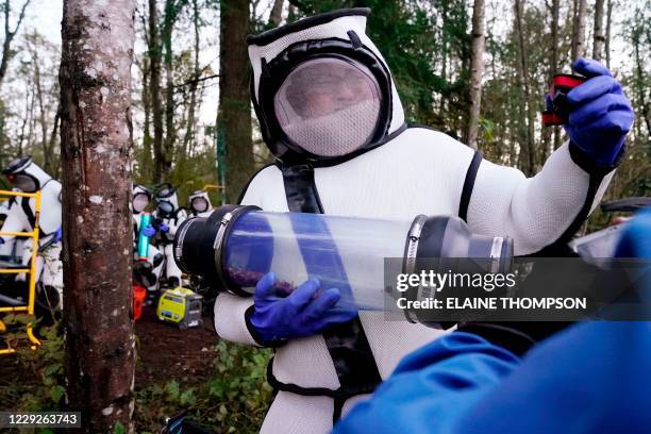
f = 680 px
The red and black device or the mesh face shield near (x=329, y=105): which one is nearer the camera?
The red and black device
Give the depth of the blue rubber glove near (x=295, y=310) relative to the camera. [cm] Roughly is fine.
116 cm
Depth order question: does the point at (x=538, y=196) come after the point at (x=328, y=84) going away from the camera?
No
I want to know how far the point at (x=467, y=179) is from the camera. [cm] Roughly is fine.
123 cm
